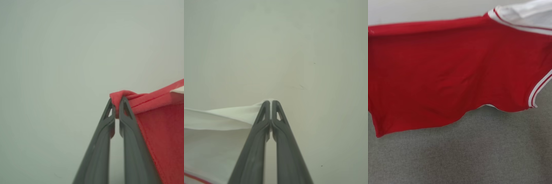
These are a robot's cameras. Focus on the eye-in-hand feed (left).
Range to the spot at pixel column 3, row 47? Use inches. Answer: ~19.5in
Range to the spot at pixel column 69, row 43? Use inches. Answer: ~18.4in
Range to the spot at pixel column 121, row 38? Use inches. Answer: ~18.1in
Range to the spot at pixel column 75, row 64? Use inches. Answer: ~18.9in
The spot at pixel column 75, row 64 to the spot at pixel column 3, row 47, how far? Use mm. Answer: ~260mm
